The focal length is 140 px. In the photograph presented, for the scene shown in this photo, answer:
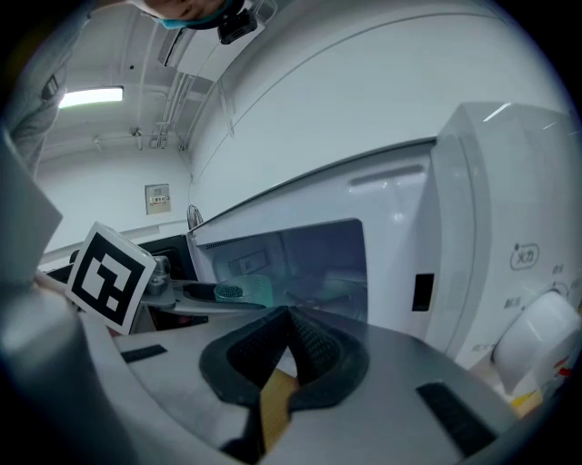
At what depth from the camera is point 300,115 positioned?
716 mm

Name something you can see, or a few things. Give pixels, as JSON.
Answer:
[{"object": "cup", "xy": [247, 291]}, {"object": "control panel", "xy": [518, 282]}]

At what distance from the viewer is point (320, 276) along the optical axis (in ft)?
1.28

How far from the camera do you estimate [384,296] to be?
0.215ft

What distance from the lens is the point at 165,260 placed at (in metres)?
0.13

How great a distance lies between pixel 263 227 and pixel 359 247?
287 millimetres

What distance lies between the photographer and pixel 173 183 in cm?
202.2

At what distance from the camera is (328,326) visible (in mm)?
67

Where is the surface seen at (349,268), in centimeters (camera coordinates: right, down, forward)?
(15.6, 8.4, 34.3)

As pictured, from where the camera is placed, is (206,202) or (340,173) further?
(206,202)

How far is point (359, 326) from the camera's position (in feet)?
0.21

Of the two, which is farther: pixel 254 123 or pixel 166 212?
pixel 166 212

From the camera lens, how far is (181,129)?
173.6 cm

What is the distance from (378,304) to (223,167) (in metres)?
1.79

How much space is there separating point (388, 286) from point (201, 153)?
2.68 m

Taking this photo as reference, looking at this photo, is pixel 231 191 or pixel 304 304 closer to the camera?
pixel 304 304

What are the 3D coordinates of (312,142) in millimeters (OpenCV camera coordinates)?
(128, -566, 715)

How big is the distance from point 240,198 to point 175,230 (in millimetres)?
1828
